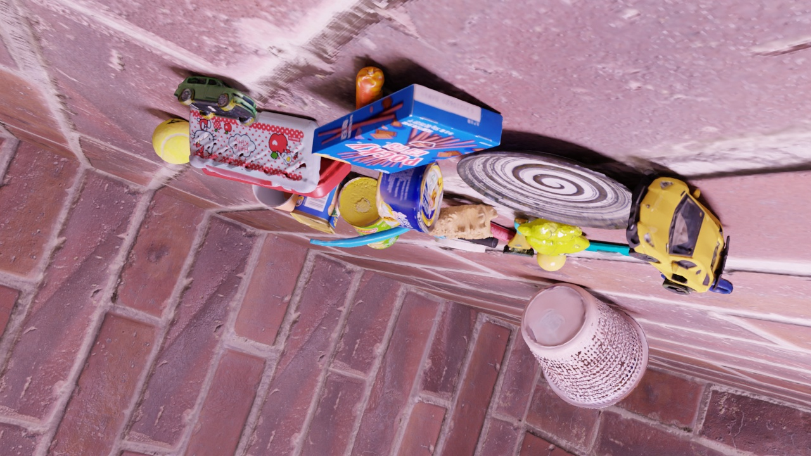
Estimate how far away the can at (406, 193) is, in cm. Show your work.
Edges: (426, 164), (426, 233)
Actual size ≈ 7.6 cm
Size in pixels = 233 − 164 = 69 px
Focal length ≈ 580 px
Distance from the camera = focal length × actual size ÷ size in pixels = 580 × 7.6 ÷ 69 = 63.9 cm
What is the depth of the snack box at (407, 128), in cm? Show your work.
Edges: (313, 152), (486, 108)
Actual size ≈ 14.7 cm
Size in pixels = √((486 − 313)² + (152 − 108)²) = 179 px
Distance from the camera = focal length × actual size ÷ size in pixels = 580 × 14.7 ÷ 179 = 47.6 cm
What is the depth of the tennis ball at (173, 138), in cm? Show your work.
Edges: (172, 118), (172, 164)
Actual size ≈ 6.6 cm
Size in pixels = 164 − 118 = 46 px
Distance from the camera = focal length × actual size ÷ size in pixels = 580 × 6.6 ÷ 46 = 83.2 cm
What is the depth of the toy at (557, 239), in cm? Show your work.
Edges: (516, 229), (590, 244)
Actual size ≈ 9.1 cm
Size in pixels = √((590 − 516)² + (244 − 229)²) = 76 px
Distance from the camera = focal length × actual size ÷ size in pixels = 580 × 9.1 ÷ 76 = 69.4 cm
